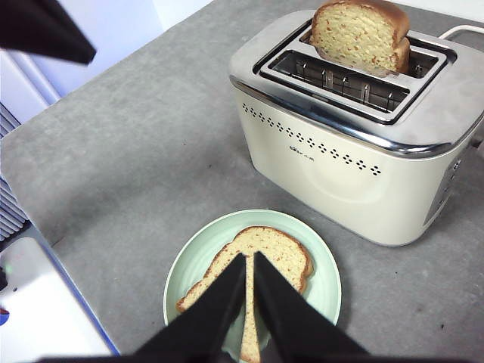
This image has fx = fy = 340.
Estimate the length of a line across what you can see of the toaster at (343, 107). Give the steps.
Real span ~ 25.2 cm
Edge pixels: (233, 56), (459, 162)
Apparent span = sqrt((459 - 233)**2 + (162 - 56)**2) = 250 px
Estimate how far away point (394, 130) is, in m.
0.279
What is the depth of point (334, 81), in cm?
36.6
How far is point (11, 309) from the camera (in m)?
0.466
